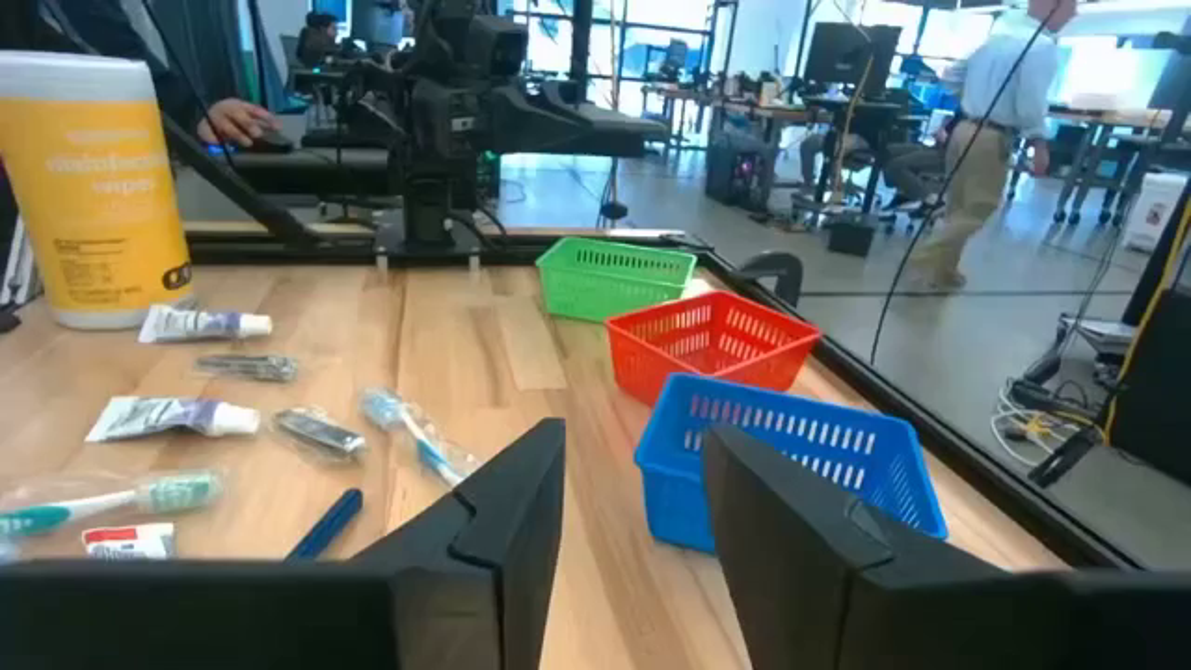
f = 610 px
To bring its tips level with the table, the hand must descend 188 millimetres.
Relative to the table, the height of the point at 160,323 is 17 millimetres.
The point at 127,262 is 60 millimetres above the table.
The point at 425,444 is 0 millimetres above the table.
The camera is 251 millimetres above the table.
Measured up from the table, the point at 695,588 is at 0 millimetres.
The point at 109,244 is 78 millimetres above the table.
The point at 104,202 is 112 millimetres above the table.
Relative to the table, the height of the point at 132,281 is 44 millimetres.
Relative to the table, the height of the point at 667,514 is 31 millimetres.
